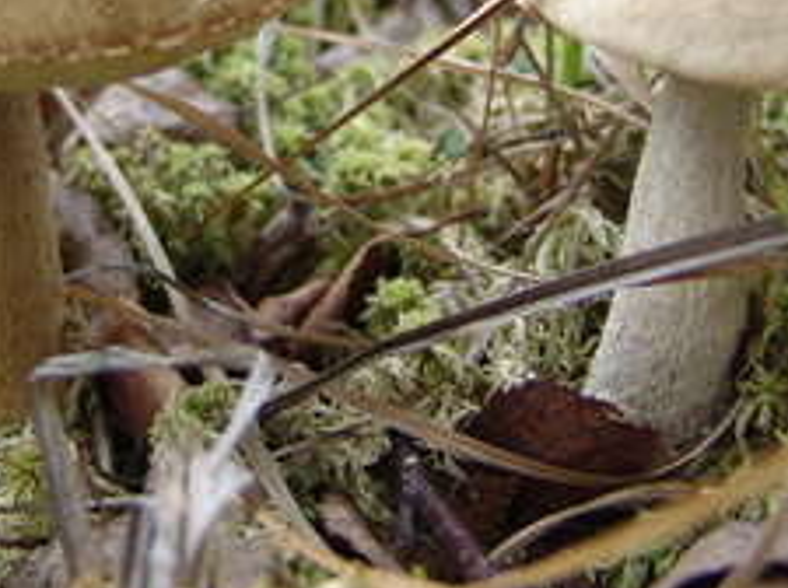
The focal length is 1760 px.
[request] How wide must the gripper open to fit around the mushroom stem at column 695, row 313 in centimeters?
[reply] 1.5 cm
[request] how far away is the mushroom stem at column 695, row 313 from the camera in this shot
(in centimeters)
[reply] 22.0 cm
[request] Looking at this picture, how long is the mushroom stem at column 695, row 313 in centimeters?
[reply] 4.3 cm
